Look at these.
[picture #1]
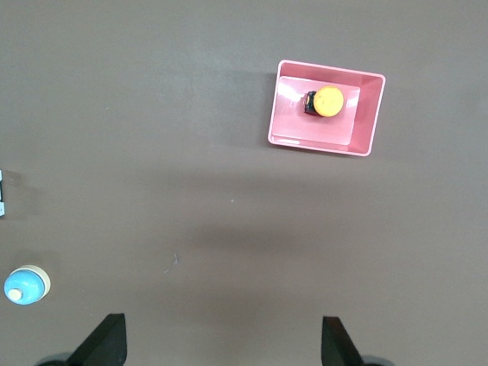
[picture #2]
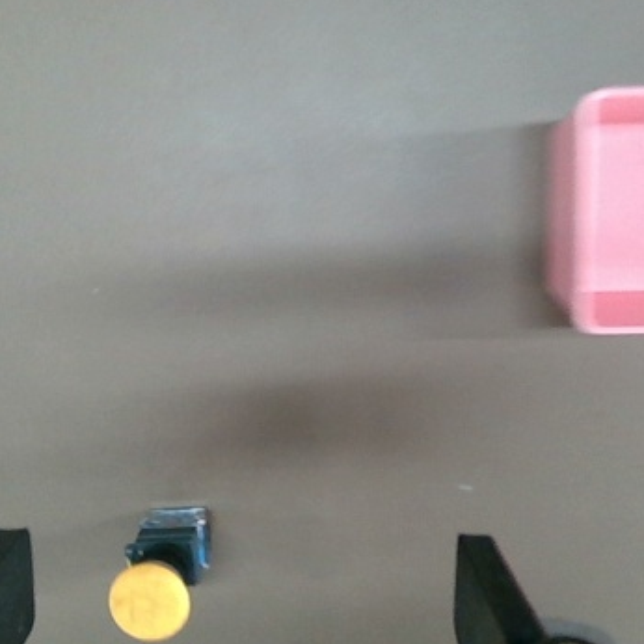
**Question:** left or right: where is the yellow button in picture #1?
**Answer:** right

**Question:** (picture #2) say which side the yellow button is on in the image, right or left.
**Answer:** left

